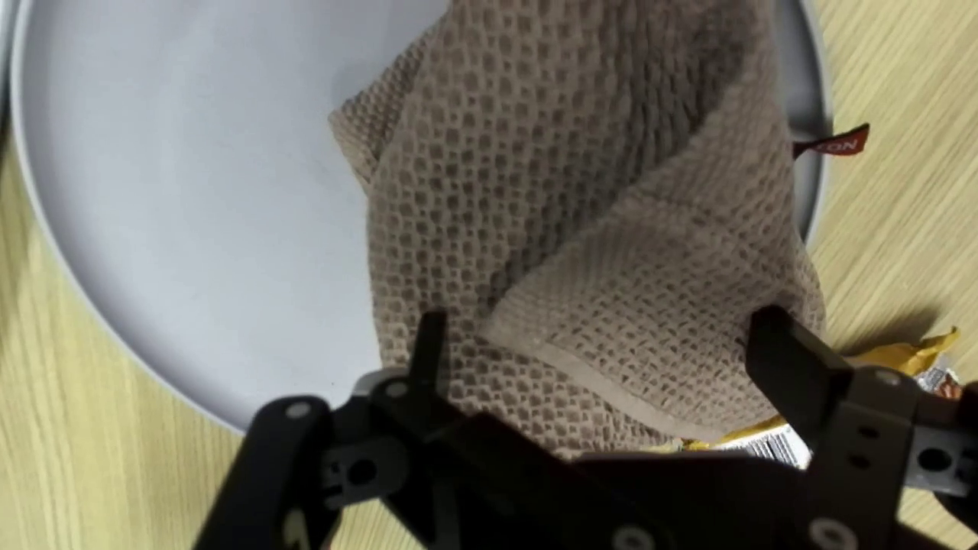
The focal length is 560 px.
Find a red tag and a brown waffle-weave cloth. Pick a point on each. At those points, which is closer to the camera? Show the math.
Red tag: at (846, 143), depth ≈ 18.3 cm
Brown waffle-weave cloth: at (565, 140), depth ≈ 13.4 cm
Depths: 13.4 < 18.3
Closer: brown waffle-weave cloth
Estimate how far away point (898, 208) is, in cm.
21.0
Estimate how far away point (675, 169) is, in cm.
13.1
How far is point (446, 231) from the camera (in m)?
0.15
